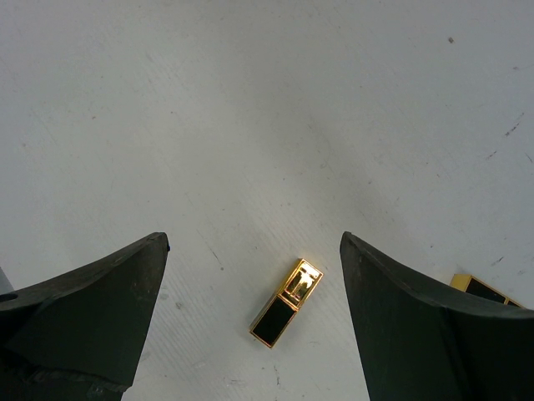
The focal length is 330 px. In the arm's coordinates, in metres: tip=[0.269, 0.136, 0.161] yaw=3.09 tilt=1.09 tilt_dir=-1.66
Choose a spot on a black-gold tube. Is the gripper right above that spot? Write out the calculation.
Black-gold tube: pixel (286, 302)
Spot straight below the gripper: (247, 256)
Offset right in the image ≈ 0.032 m
Offset up in the image ≈ -0.037 m
Image right, in the arm's axes = (cos(yaw), sin(yaw)) = (cos(3.09), sin(3.09)) = (-0.999, 0.052)
Image up, in the arm's axes = (-sin(yaw), cos(yaw)) = (-0.052, -0.999)
Move = offset right × image right + offset up × image up = 0.032 × (-0.999, 0.052) + (-0.037) × (-0.052, -0.999) = (-0.030, 0.039) m
New position = tip + move = (0.269, 0.136) + (-0.030, 0.039) = (0.239, 0.175) m
Length of the move = √((-0.030)² + 0.039²) = 0.049 m
Lined up (within 0.02 m)? 0.049 ≥ 0.02, so no
